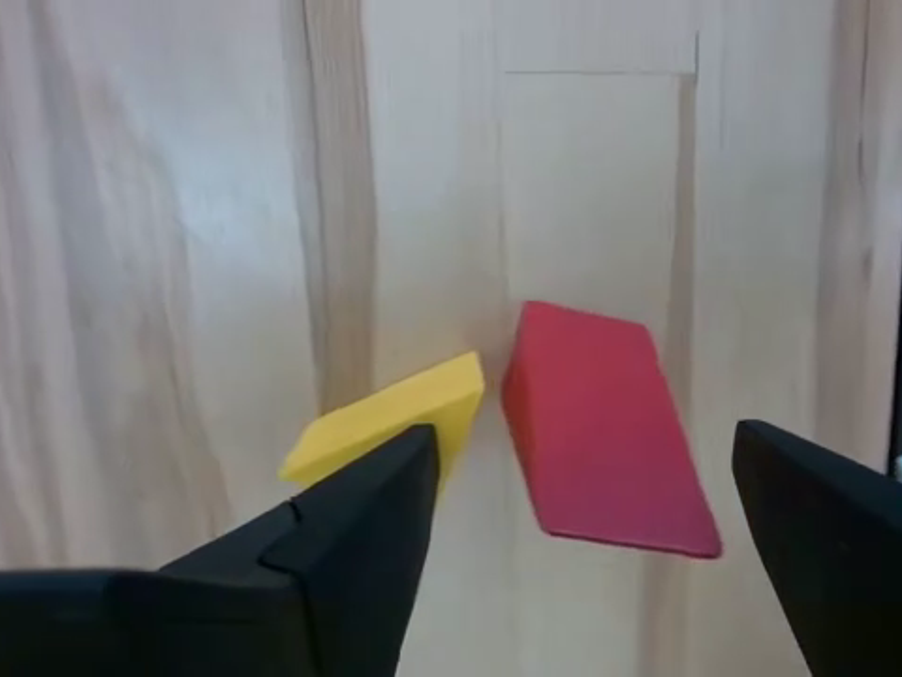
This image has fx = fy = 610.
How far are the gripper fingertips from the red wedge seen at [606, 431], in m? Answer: 0.006
